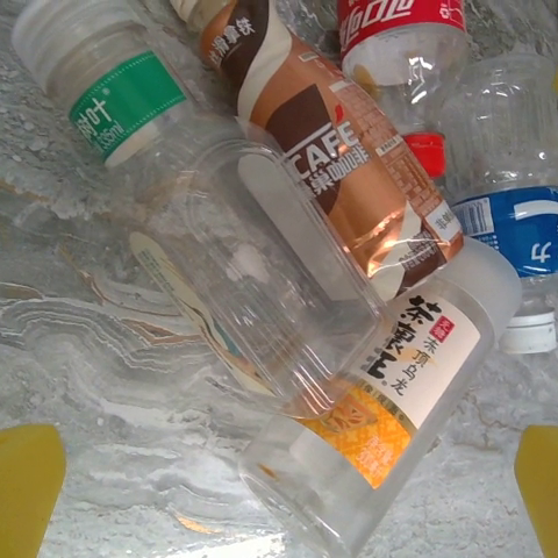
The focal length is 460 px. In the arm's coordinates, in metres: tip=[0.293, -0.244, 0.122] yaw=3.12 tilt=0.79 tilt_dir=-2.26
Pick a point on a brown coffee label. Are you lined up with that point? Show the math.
Brown coffee label: pixel (335, 151)
Where the gripper would land if lowered straight down: (149, 400)
Gap right in the picture: about 0.052 m
Gap up in the picture: about 0.095 m
Picture right, in the arm's axes = (cos(yaw), sin(yaw)) = (cos(3.12), sin(3.12)) = (-1.000, 0.022)
Picture up, in the arm's axes = (-sin(yaw), cos(yaw)) = (-0.022, -1.000)
Move = gap right * picture right + gap up * picture up = 0.052 * (-1.000, 0.022) + 0.095 * (-0.022, -1.000) = (-0.054, -0.094) m
New position = tip + move = (0.293, -0.244) + (-0.054, -0.094) = (0.239, -0.338) m
Length of the move = sqrt((-0.054)^2 + (-0.094)^2) = 0.108 m
Lined up (within 0.02 m)? 0.108 >= 0.02, so no
